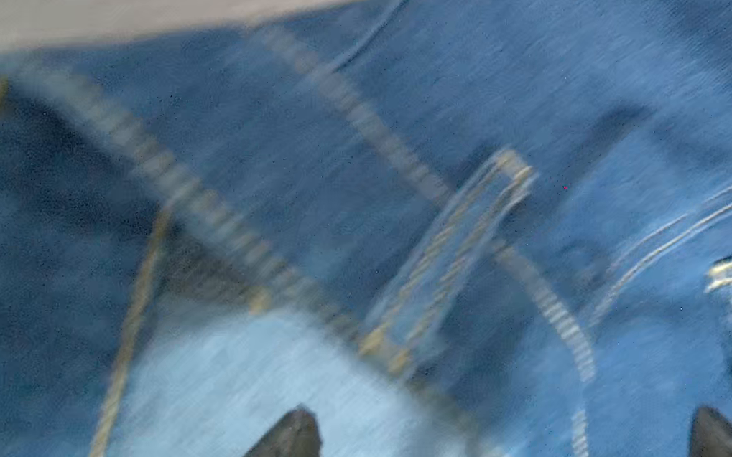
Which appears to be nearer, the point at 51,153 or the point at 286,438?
the point at 286,438

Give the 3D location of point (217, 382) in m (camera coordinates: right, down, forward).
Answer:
(-0.035, 0.036, 0.144)

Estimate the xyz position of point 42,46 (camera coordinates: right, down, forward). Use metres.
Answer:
(-0.072, -0.041, 0.131)

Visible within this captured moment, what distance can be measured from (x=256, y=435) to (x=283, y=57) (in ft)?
0.312

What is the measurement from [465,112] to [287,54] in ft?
0.168

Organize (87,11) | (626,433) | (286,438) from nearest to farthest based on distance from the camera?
1. (286,438)
2. (87,11)
3. (626,433)

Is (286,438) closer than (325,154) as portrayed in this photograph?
Yes

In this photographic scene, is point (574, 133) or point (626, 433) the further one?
point (626, 433)

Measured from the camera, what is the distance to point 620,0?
0.445ft

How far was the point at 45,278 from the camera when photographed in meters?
0.137

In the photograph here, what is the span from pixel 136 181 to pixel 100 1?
0.136 feet

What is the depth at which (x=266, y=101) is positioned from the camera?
0.442 feet

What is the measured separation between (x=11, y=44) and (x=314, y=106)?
0.066 meters

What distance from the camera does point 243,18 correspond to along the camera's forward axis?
135mm

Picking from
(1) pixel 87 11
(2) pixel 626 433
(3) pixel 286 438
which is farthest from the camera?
(2) pixel 626 433

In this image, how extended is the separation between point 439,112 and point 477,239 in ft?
0.120

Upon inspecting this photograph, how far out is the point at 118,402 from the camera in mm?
142

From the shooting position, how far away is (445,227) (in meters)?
0.135

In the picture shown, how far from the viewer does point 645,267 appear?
14.1 cm

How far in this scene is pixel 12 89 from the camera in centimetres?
13.2

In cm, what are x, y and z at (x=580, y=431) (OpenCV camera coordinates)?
(7.1, 6.3, 15.5)

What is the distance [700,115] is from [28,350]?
0.191 metres

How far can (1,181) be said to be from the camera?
0.134m
